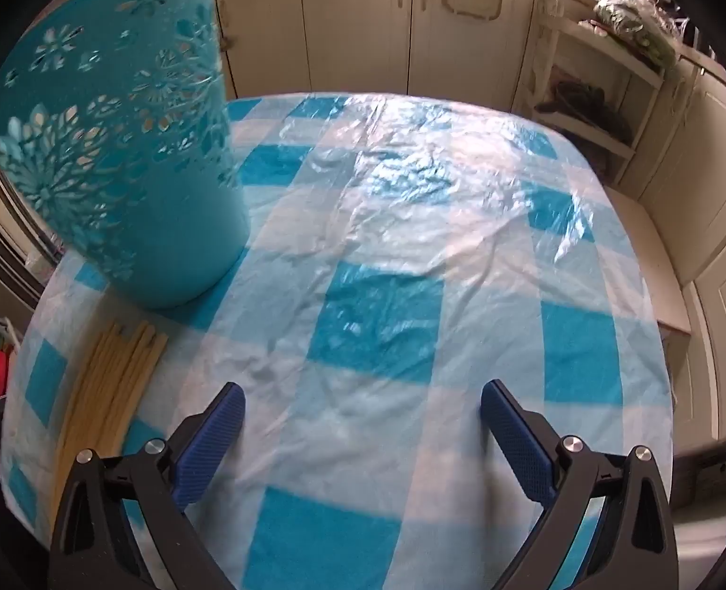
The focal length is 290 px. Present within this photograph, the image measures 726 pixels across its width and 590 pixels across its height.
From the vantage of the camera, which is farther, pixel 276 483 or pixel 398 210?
pixel 398 210

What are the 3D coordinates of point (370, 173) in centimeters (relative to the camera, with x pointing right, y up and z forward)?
(0.5, 8.0, 17.9)

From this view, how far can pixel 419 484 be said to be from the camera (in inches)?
3.71

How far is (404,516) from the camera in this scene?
8.8 cm

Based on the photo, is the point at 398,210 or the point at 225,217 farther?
the point at 398,210

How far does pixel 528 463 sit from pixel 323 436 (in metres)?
0.08

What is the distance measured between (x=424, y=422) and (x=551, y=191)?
0.19 m

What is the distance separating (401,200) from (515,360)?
0.356ft

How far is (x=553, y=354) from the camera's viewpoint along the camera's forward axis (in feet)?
0.39

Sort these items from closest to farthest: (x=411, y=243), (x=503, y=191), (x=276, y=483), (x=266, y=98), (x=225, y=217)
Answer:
(x=276, y=483) → (x=225, y=217) → (x=411, y=243) → (x=503, y=191) → (x=266, y=98)

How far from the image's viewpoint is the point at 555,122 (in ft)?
1.61

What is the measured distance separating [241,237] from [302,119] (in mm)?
146

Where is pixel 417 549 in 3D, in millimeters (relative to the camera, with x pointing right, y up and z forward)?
(21, -99, 79)

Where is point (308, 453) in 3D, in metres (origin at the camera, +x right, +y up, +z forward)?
(-0.022, -0.062, 0.101)

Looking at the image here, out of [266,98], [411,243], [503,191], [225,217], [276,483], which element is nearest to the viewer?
[276,483]

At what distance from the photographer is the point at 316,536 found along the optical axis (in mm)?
84

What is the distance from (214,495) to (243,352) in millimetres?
68

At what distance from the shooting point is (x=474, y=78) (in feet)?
2.19

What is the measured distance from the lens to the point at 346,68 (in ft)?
2.48

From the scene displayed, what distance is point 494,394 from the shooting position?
9.8 cm

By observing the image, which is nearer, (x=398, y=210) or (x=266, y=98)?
(x=398, y=210)

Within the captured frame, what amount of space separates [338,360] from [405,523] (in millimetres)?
75

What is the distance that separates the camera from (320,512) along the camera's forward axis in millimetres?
89
